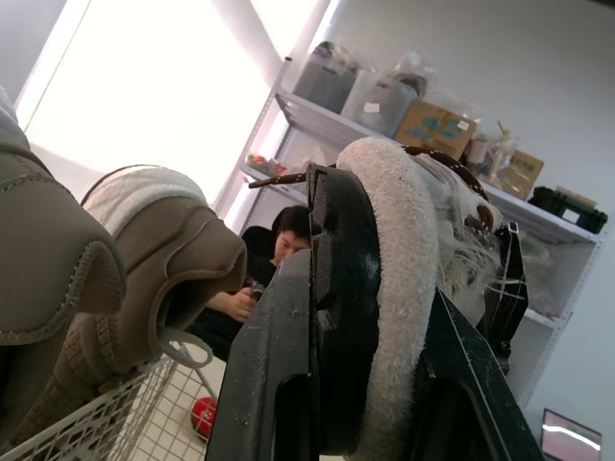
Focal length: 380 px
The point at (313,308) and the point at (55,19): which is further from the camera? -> The point at (55,19)
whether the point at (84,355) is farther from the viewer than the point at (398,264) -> Yes
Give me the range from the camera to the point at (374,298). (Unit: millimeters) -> 61 mm
